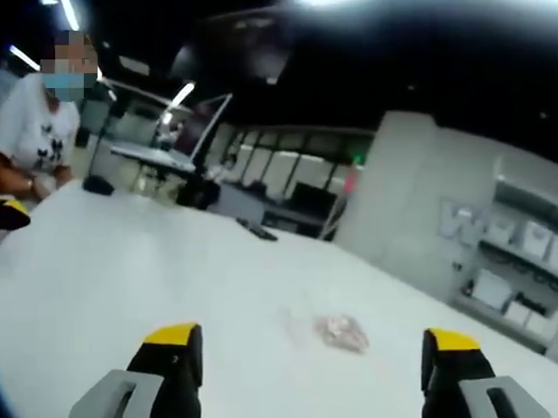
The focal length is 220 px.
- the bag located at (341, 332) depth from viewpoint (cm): 26
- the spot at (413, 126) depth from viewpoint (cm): 248
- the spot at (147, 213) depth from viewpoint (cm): 48
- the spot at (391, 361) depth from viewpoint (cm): 25
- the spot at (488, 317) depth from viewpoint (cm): 126
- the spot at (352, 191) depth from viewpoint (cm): 288
